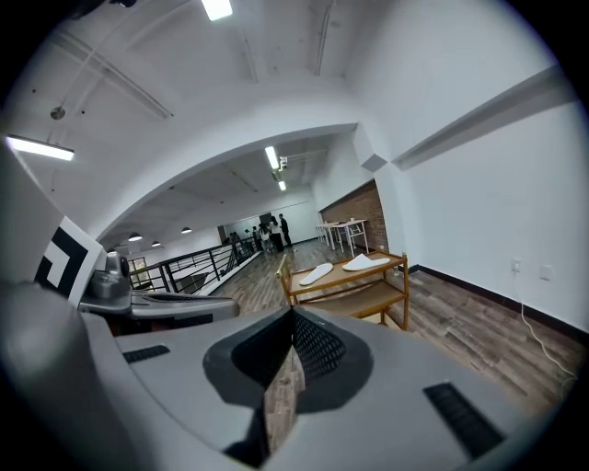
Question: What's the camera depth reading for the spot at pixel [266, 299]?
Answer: 6.7ft

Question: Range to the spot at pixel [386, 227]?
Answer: 6.0ft

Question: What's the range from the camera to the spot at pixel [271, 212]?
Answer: 17.8ft

